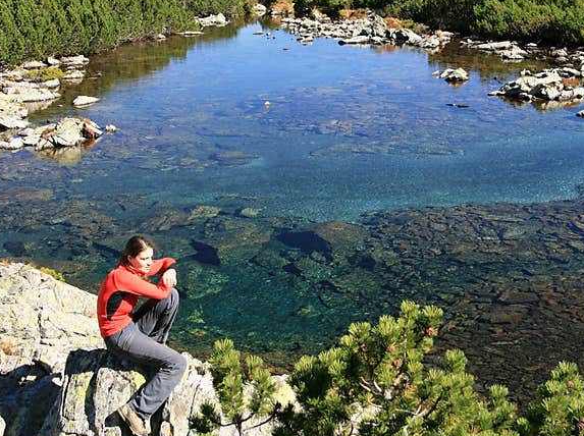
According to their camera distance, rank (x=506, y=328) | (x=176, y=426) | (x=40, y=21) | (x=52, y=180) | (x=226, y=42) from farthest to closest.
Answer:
(x=226, y=42) > (x=40, y=21) > (x=52, y=180) > (x=506, y=328) > (x=176, y=426)

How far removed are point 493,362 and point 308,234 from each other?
9.37 meters

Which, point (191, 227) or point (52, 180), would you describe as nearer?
point (191, 227)

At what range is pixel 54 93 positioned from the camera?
160 feet

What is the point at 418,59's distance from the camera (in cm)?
6220

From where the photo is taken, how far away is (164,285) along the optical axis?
938cm

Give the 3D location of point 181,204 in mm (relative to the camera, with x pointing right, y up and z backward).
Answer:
(-4460, 555, -28049)

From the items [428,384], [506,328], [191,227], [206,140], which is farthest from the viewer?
[206,140]

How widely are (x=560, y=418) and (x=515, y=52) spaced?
5802 cm

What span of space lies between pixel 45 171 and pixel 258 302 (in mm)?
17461

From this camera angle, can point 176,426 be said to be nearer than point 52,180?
Yes

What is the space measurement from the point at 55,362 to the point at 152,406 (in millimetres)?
3284

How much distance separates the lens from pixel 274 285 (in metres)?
20.8

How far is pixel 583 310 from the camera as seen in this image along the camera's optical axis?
1892 centimetres

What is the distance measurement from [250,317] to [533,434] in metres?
11.9

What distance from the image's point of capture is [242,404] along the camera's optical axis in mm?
8048

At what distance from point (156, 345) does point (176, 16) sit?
75.5m

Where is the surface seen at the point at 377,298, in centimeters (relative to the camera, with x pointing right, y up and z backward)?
(246, -233, -1983)

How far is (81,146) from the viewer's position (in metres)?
37.2

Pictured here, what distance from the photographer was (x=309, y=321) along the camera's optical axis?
18859mm

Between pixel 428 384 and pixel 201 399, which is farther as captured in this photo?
pixel 201 399

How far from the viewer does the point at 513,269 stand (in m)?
21.4

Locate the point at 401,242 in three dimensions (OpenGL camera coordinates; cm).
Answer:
(374, -86, -2373)
